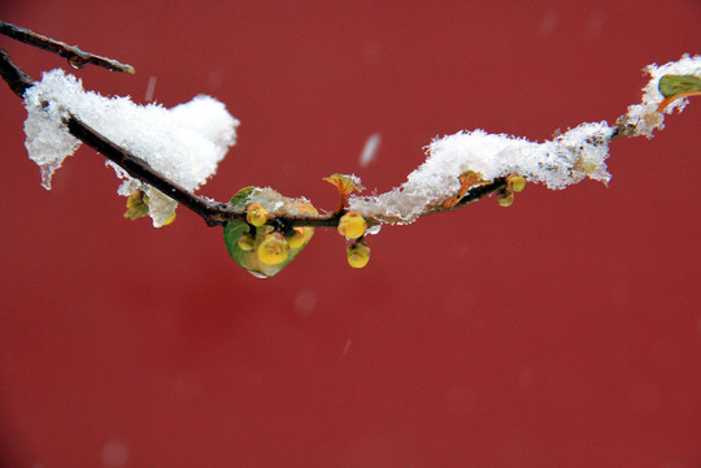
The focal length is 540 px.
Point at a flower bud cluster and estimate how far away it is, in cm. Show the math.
Pixel: (270, 238)
Edge pixels: (243, 234), (301, 247)
Span in pixels = sqrt((301 - 243)^2 + (247 - 234)^2) = 59 px
Real span: about 1.6 cm
Distance from the camera = focal length * real span / span in pixels = 540 * 1.6 / 59 = 14.6 cm
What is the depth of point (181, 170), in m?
0.158
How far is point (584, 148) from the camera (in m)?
0.132
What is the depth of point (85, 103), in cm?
14.5
